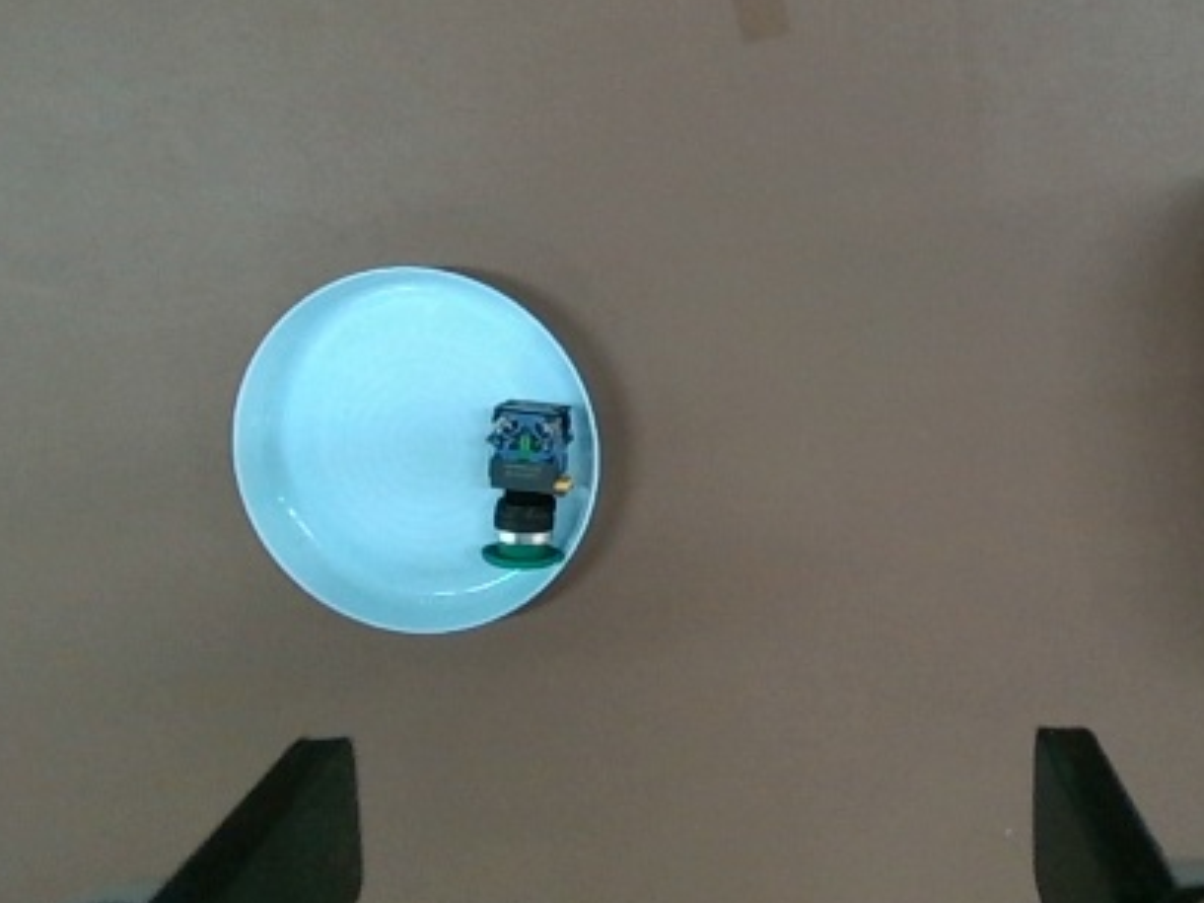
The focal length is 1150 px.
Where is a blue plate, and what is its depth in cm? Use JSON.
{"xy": [374, 383], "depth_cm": 57.5}
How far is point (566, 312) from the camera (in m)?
0.568
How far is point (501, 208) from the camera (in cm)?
56.4
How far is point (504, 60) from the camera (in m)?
0.556
